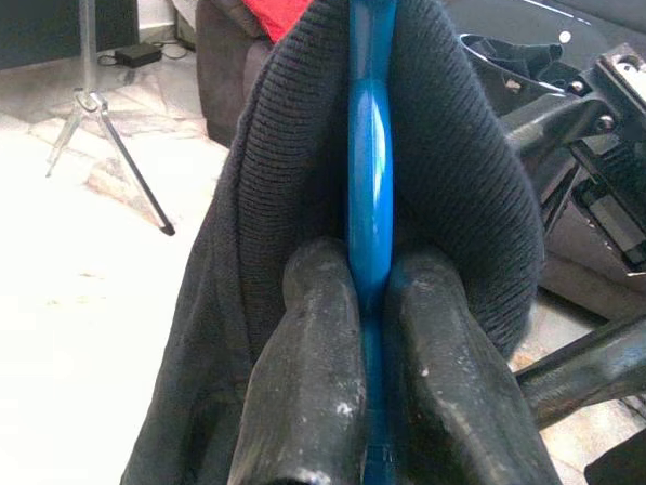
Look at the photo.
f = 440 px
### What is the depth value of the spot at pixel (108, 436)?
Depth: 28.7 inches.

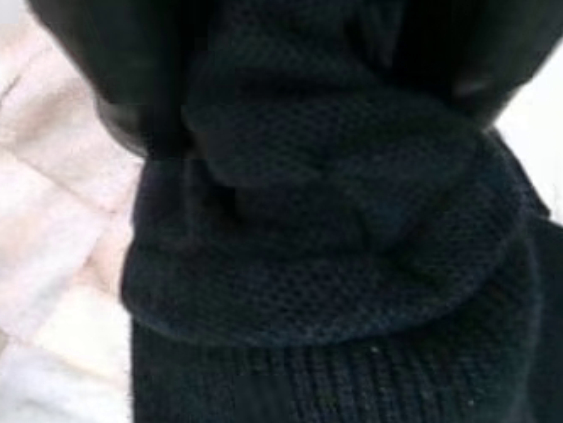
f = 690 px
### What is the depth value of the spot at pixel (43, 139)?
Depth: 32.7 inches.

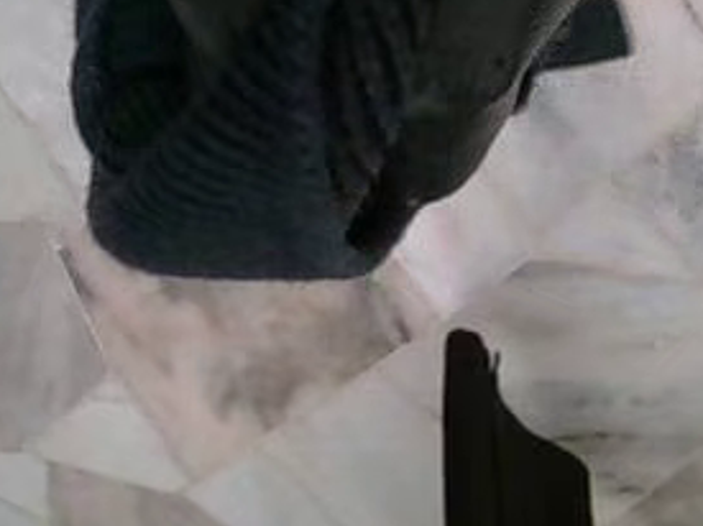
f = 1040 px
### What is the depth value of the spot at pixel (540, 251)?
Depth: 36.3 inches.

